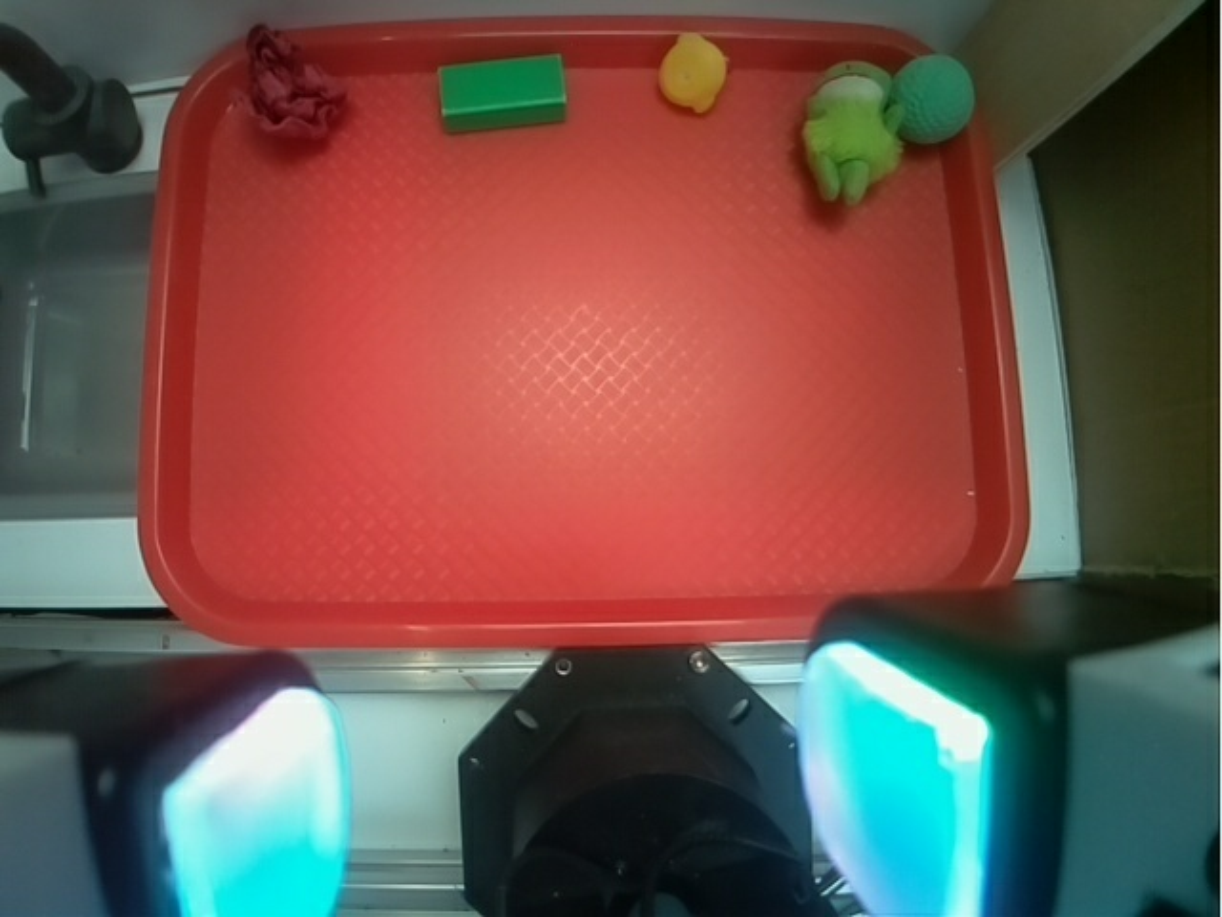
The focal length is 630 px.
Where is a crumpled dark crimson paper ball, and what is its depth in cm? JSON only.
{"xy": [287, 86], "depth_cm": 28.6}
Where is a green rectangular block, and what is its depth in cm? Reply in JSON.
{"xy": [505, 90], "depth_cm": 29.9}
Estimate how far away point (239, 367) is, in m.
0.30
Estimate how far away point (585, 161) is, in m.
0.31
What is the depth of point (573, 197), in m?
0.31
